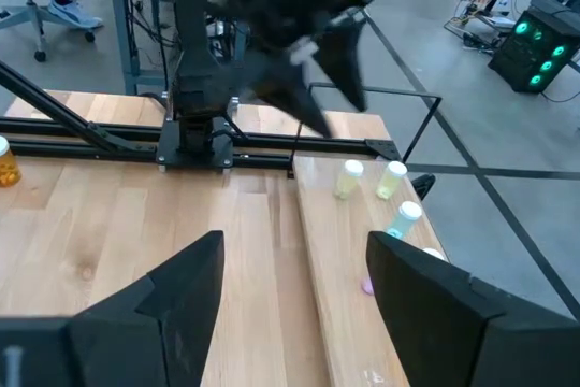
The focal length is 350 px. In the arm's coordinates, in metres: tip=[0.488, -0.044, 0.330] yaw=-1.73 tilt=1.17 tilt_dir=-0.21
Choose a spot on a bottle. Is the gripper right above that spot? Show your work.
Bottle: at (395, 171)
Where the gripper would land: below the picture
Gap right in the picture: about 0.208 m
Gap up in the picture: about 0.319 m
Picture right, in the arm's axes = (cos(yaw), sin(yaw)) = (cos(-1.73), sin(-1.73)) = (-0.159, -0.987)
Picture up, in the arm's axes = (-sin(yaw), cos(yaw)) = (0.987, -0.159)
Move = gap right * picture right + gap up * picture up = 0.208 * (-0.159, -0.987) + 0.319 * (0.987, -0.159) = (0.282, -0.256) m
Target = tip + move = (0.488, -0.044) + (0.282, -0.256) = (0.770, -0.300) m
Length of the move = sqrt(0.282^2 + (-0.256)^2) = 0.381 m
Lined up (within 0.02 m)? 0.381 >= 0.02, so no
